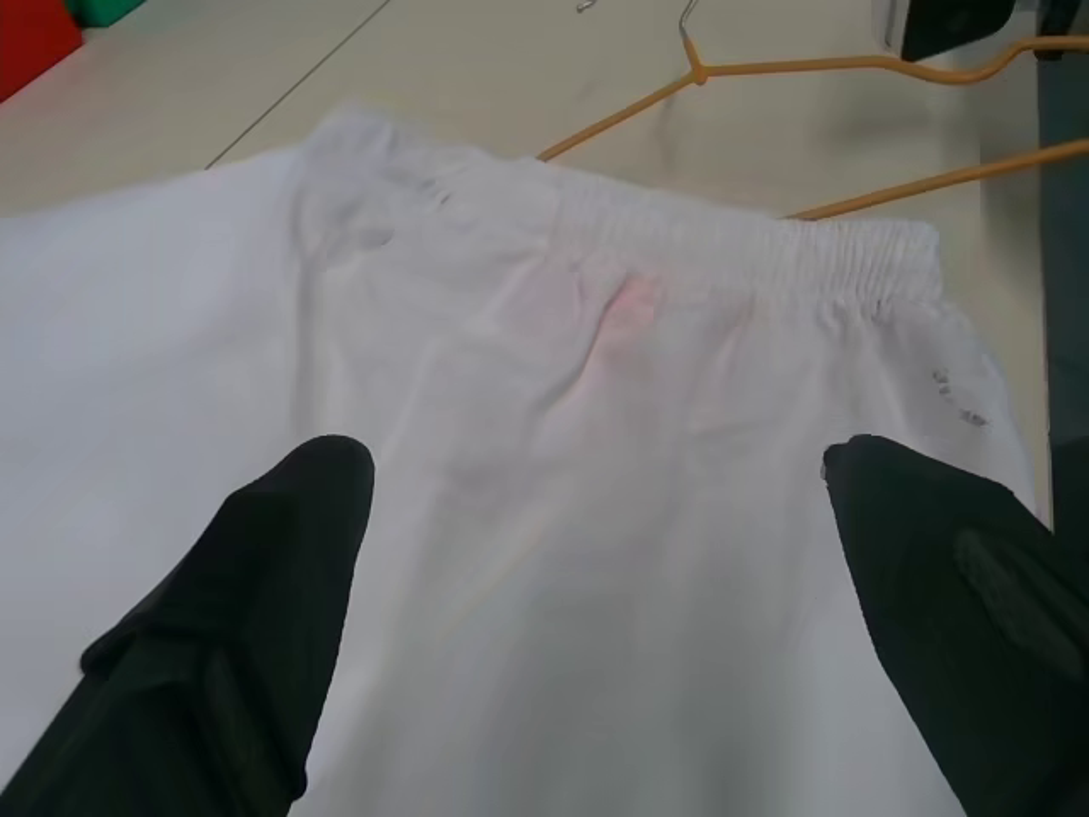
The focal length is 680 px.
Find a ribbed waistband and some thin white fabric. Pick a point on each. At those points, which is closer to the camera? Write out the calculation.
Ribbed waistband: pixel (698, 245), depth: about 25.6 cm
Thin white fabric: pixel (596, 378), depth: about 22.3 cm
Depths: 22.3 < 25.6
Answer: thin white fabric
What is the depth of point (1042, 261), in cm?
23.4
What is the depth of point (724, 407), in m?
0.211
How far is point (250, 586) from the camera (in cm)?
6.4
